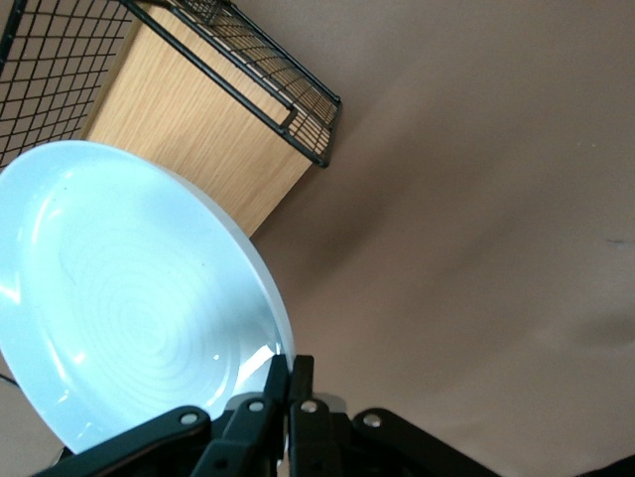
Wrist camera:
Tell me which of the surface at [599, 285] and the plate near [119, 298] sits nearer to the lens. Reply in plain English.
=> The plate near [119, 298] is the nearer one.
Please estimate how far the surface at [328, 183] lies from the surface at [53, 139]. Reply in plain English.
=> About 275 mm, straight-line.
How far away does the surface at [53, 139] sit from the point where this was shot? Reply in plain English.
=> I'd say 284 mm.
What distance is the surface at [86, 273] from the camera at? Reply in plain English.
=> The camera is 196 mm from the surface at [86, 273].
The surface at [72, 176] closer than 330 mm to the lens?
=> Yes
